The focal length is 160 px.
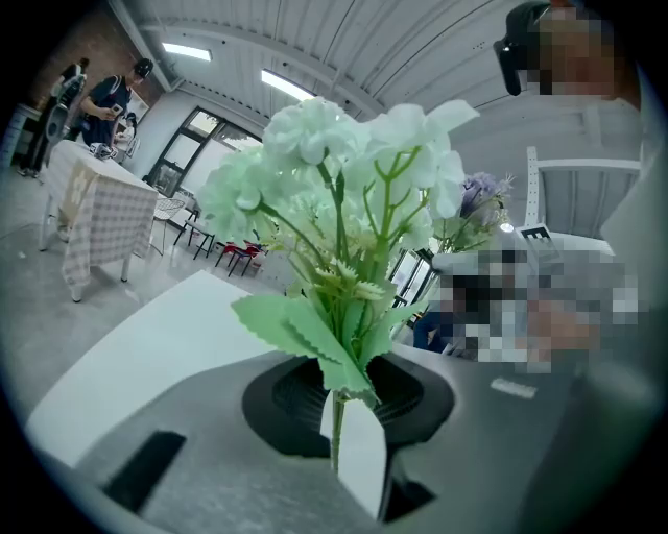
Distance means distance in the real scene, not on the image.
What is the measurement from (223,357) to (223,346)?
0.025m

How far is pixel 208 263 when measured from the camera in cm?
198.3

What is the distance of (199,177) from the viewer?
2357mm

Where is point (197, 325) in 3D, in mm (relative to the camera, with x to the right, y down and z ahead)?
(-254, 110, 223)

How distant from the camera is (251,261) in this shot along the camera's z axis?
2.586m

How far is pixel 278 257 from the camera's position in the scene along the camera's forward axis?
2.709m

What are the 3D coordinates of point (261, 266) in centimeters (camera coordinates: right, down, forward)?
(-132.0, 1.4, 261.0)

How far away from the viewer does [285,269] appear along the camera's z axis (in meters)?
2.801

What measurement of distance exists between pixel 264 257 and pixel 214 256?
2.886 feet

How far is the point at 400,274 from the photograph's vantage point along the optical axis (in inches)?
170.60

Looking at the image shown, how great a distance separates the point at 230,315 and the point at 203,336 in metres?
0.103

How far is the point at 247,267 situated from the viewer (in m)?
2.583

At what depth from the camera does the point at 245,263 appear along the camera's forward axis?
247.1 centimetres

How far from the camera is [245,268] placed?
94.53 inches

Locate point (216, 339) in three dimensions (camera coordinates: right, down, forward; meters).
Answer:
(-0.215, 0.133, 0.228)

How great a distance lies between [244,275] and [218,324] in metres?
2.521
